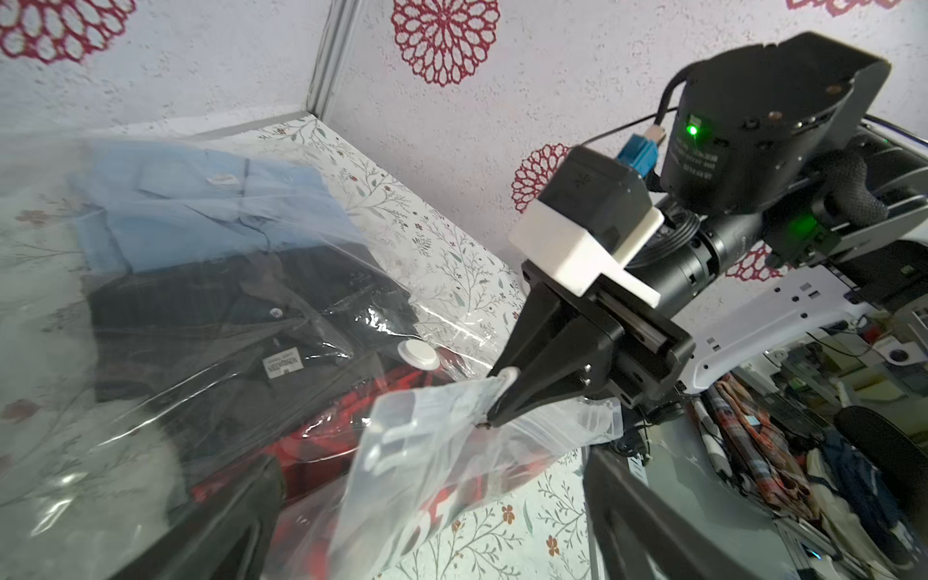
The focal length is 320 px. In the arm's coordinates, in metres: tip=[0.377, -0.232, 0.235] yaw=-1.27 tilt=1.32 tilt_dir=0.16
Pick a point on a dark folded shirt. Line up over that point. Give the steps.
Dark folded shirt: pixel (226, 322)
Where the gripper would land: (292, 579)
Error right in the picture ~ -0.119 m
Error up in the picture ~ 0.173 m
Picture right, in the arm's axes = (cos(yaw), sin(yaw)) = (cos(-1.27), sin(-1.27)) = (0.296, -0.955)
Picture up, in the arm's axes = (-sin(yaw), cos(yaw)) = (0.955, 0.296)
Move = error right * picture right + error up * picture up = -0.119 * (0.296, -0.955) + 0.173 * (0.955, 0.296) = (0.130, 0.165) m
Goal = tip + move = (0.377, -0.232) + (0.130, 0.165) = (0.507, -0.067) m
Distance to move = sqrt(0.130**2 + 0.165**2) = 0.210 m
Lined up before the move (within 0.02 m)? 0.210 >= 0.02, so no
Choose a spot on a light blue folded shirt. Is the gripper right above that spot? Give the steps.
Light blue folded shirt: pixel (200, 200)
Where the gripper would land: (292, 579)
Error right in the picture ~ -0.209 m
Error up in the picture ~ 0.313 m
Picture right, in the arm's axes = (cos(yaw), sin(yaw)) = (cos(-1.27), sin(-1.27)) = (0.296, -0.955)
Picture up, in the arm's axes = (-sin(yaw), cos(yaw)) = (0.955, 0.296)
Move = error right * picture right + error up * picture up = -0.209 * (0.296, -0.955) + 0.313 * (0.955, 0.296) = (0.237, 0.292) m
Goal = tip + move = (0.377, -0.232) + (0.237, 0.292) = (0.614, 0.060) m
Distance to move = sqrt(0.237**2 + 0.292**2) = 0.376 m
Lined up (within 0.02 m)? 0.376 >= 0.02, so no
